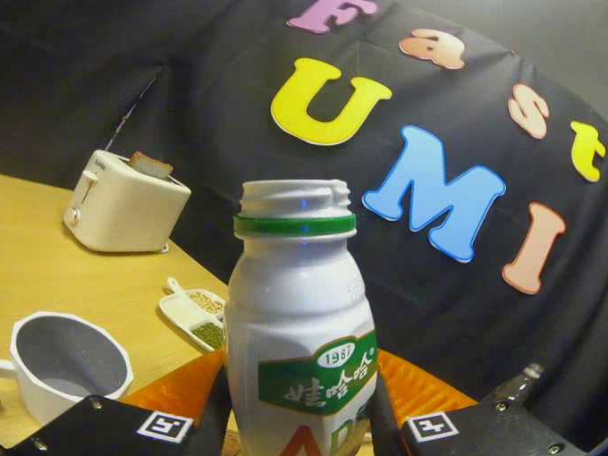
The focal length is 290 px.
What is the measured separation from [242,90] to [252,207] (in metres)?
1.074

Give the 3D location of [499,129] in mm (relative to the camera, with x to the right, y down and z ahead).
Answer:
(602, -354, 711)

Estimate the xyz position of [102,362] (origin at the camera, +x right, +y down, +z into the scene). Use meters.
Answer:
(-0.128, 0.097, 0.134)

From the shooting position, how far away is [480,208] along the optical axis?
722 millimetres

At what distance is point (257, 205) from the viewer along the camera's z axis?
90mm

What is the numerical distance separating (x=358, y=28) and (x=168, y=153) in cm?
93.7

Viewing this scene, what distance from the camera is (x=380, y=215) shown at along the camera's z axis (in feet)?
2.629

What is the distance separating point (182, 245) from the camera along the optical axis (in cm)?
96.0

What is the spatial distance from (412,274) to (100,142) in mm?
1306

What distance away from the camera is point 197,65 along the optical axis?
1037mm

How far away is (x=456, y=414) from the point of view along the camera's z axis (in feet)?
0.204

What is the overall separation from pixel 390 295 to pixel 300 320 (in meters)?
0.757

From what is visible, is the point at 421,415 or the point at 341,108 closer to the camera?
the point at 421,415

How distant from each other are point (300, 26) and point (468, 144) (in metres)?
0.868

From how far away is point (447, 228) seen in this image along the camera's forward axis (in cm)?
74.6

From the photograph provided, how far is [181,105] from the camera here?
1031 millimetres

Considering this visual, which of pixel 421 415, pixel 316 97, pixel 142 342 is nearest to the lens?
pixel 421 415

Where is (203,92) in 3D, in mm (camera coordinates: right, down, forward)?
(-402, -625, 1012)

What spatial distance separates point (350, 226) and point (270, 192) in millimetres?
29

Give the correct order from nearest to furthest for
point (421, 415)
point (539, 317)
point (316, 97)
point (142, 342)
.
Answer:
1. point (421, 415)
2. point (142, 342)
3. point (539, 317)
4. point (316, 97)

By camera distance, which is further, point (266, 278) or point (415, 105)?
point (415, 105)

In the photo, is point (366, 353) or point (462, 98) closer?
point (366, 353)

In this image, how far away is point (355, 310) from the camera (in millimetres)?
91
